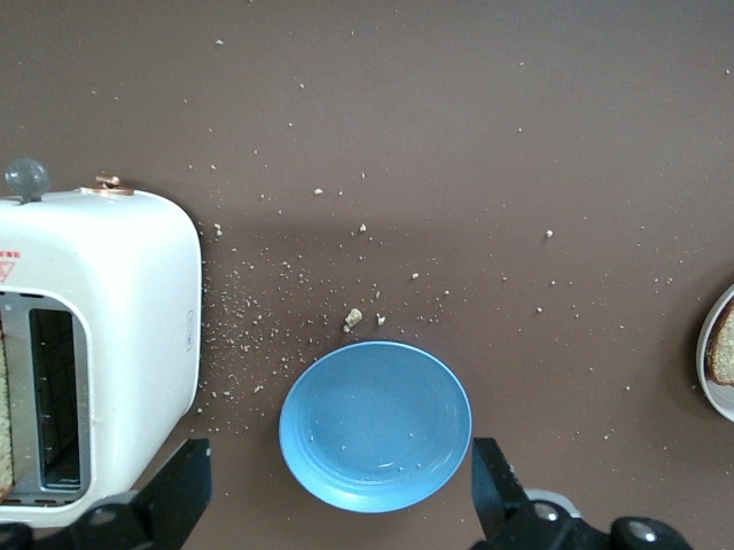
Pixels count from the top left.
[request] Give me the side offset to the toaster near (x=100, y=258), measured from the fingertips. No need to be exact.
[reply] 15 centimetres left.
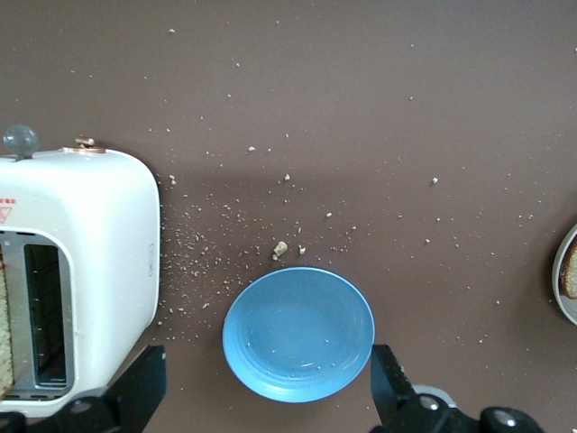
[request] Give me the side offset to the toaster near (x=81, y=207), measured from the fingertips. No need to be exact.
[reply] 15 centimetres left.
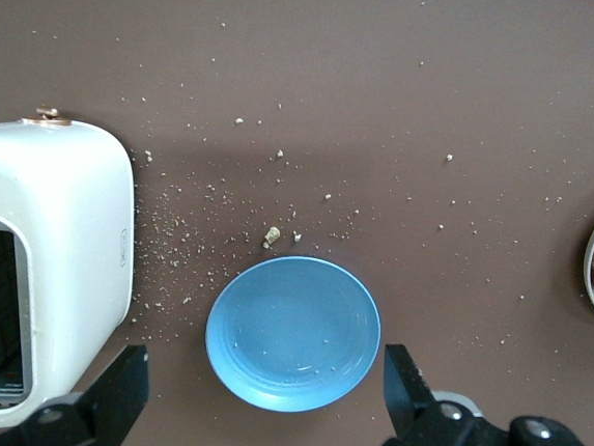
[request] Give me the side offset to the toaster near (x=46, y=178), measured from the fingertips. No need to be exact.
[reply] 15 centimetres left.
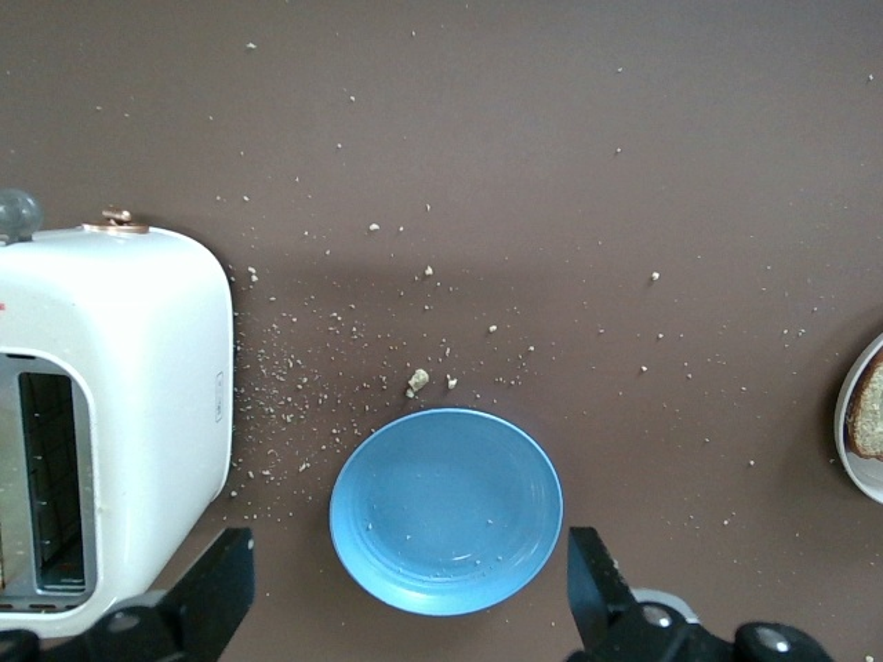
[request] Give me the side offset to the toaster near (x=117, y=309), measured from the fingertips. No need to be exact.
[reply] 15 centimetres left.
